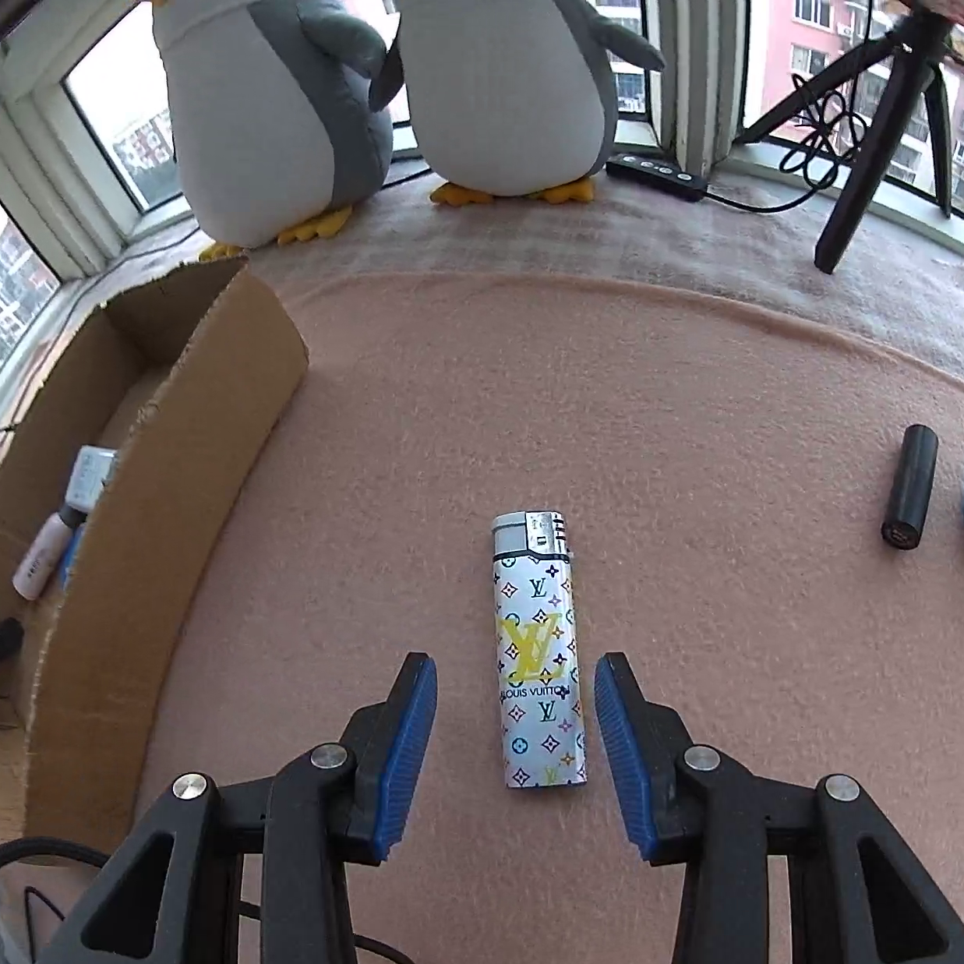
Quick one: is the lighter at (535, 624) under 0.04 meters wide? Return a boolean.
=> true
